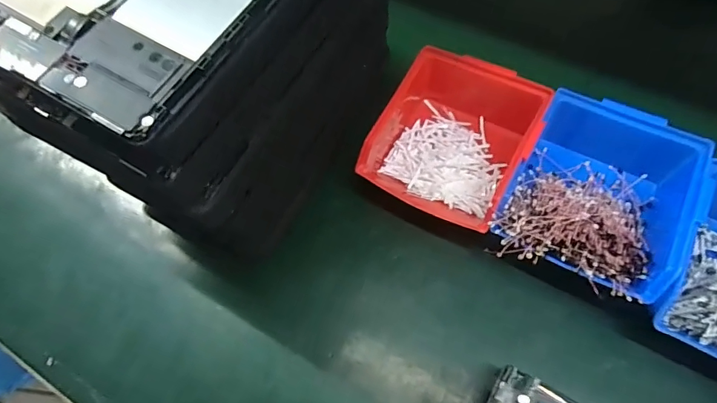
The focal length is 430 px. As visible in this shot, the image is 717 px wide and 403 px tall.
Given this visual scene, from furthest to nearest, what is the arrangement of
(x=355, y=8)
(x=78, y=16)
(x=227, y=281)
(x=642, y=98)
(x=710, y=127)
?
(x=642, y=98) → (x=710, y=127) → (x=227, y=281) → (x=355, y=8) → (x=78, y=16)

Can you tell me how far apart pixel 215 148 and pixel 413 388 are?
0.225m

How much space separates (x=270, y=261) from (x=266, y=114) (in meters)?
0.164

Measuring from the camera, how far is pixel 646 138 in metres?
0.368

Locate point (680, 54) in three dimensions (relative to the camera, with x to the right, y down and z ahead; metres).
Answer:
(0.725, -0.330, 0.977)

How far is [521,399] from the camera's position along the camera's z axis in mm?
265

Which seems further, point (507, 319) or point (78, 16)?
point (507, 319)

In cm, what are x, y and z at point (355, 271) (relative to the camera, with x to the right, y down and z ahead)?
(-0.2, 6.0, 36.7)

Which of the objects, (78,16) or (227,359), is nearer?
(78,16)

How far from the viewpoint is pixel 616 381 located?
12.58 inches

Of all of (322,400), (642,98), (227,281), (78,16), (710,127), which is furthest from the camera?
(642,98)

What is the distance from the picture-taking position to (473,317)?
344 mm

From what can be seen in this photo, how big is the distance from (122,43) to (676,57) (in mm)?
1175

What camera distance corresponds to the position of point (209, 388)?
335mm

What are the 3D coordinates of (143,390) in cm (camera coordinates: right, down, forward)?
(-16.6, 14.6, 33.6)

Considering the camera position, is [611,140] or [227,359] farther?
[611,140]

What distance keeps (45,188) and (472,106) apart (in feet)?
1.383

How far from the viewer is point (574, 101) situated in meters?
0.358

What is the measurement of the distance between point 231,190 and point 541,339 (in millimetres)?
257

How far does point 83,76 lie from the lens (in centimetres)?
18.5

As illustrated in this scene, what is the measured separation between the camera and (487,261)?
354 millimetres

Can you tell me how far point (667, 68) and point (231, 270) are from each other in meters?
1.100

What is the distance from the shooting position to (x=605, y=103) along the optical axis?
13.85 inches
